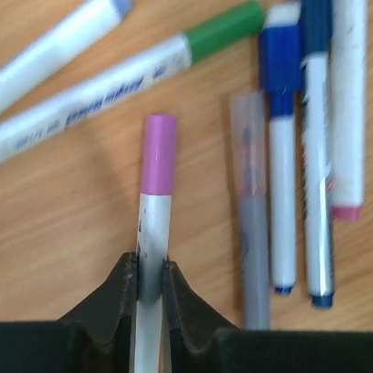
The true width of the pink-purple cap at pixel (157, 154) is 1.3 cm.
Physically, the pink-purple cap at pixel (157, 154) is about 3.0 cm in length.
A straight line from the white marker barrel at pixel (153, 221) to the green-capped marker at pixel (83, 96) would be 5.4 cm long.
